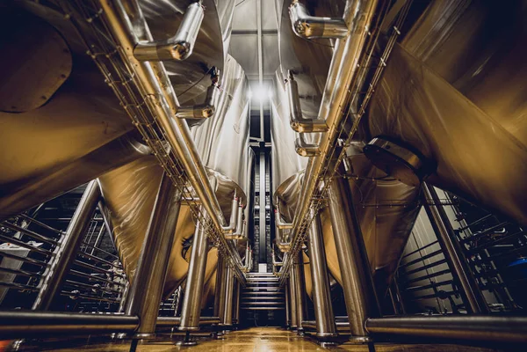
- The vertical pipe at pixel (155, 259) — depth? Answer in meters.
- Close to 3.76 m.
